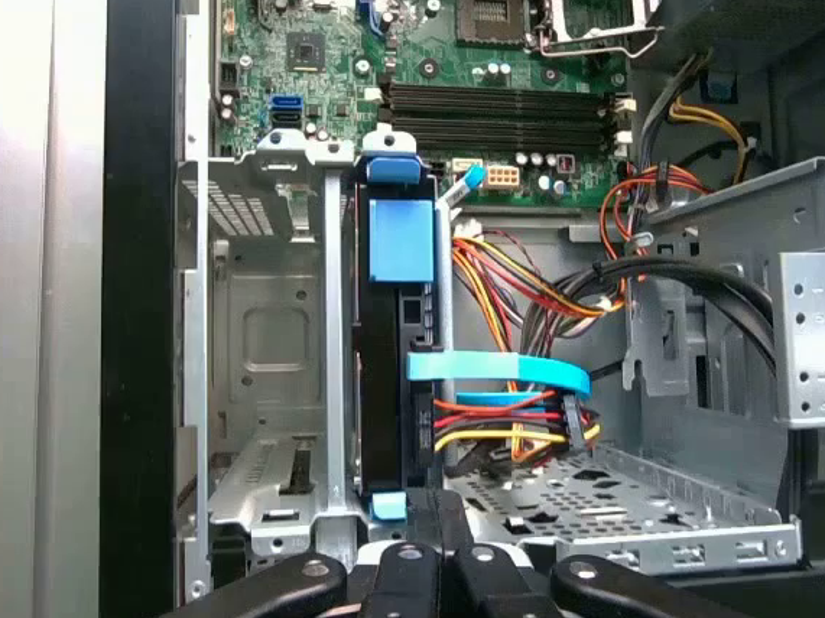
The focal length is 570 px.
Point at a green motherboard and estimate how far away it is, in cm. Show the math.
Pixel: (301, 36)
Edges: (220, 75), (626, 75)
Apparent size = 626 - 220 = 406 px
Physical size ≈ 24.5 cm
Distance = focal length * physical size / apparent size = 570 * 24.5 / 406 = 34.4 cm
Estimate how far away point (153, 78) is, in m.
0.162
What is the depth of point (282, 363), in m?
0.331
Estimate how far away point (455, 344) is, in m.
0.345
